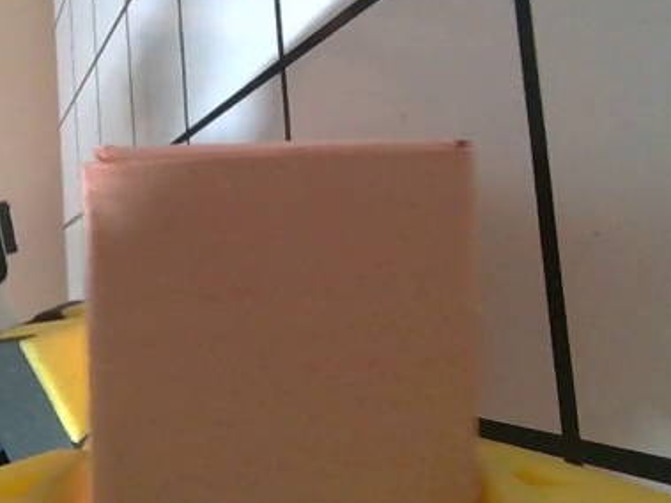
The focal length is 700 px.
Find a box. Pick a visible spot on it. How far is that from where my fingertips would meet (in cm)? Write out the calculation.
Where the fingertips would meet: at (270, 481), depth: about 9.3 cm
Box: at (282, 321), depth: about 7.7 cm
Forward = object depth - fingertip depth = 7.7 - 9.3 = -1.6 cm
Right of the fingertips: about 0.1 cm
Down from the fingertips: about -2.4 cm
Straight-line distance = sqrt(forward^2 + right^2 + down^2) = sqrt((-1.6)^2 + 0.1^2 + (-2.4)^2) = 2.9 cm
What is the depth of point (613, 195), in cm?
11.0
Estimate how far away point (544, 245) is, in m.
0.124
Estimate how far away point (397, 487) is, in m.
0.078
